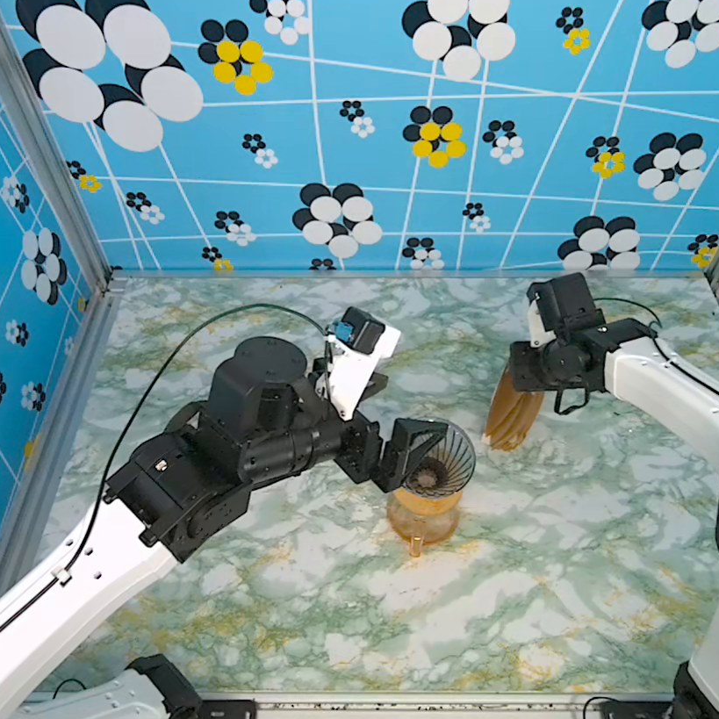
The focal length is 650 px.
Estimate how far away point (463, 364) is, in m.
1.102
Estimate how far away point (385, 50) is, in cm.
94.5
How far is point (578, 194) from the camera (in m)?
1.143
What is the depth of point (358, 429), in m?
0.561
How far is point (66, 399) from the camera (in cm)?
110.3
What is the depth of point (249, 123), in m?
1.026
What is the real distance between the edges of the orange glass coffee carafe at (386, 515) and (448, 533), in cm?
9.1
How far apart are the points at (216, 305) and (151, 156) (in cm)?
28.1
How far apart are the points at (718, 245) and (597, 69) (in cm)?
46.7
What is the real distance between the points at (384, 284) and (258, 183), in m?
0.297
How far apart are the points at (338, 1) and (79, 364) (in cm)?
74.0
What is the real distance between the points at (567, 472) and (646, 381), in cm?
38.2
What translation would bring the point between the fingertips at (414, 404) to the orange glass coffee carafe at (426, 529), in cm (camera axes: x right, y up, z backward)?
3.3, -20.4, -25.1
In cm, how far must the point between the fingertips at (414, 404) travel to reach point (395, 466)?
10.4
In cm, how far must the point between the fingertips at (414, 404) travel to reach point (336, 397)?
11.1
